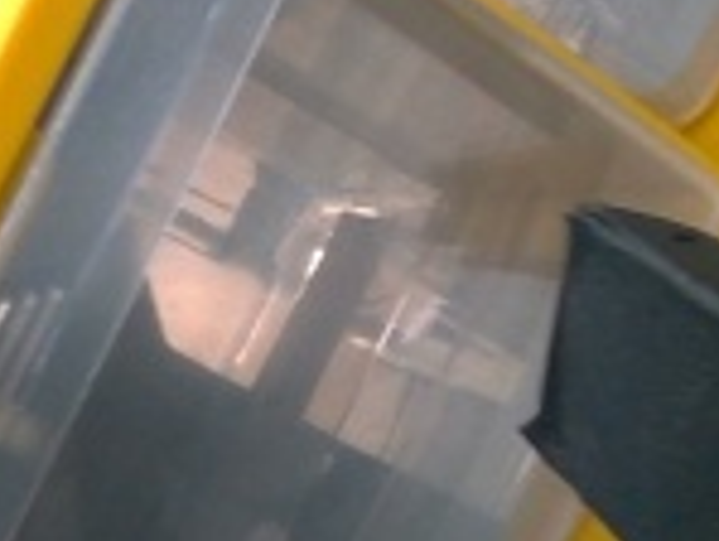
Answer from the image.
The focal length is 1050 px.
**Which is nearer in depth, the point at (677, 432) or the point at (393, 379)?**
The point at (677, 432)

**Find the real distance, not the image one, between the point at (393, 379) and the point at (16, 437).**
5.5 cm

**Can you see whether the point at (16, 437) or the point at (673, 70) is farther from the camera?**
The point at (673, 70)

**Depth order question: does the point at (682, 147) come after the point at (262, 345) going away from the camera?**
Yes

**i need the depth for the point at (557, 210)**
13.8 cm

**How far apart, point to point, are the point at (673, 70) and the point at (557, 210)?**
2.9 cm

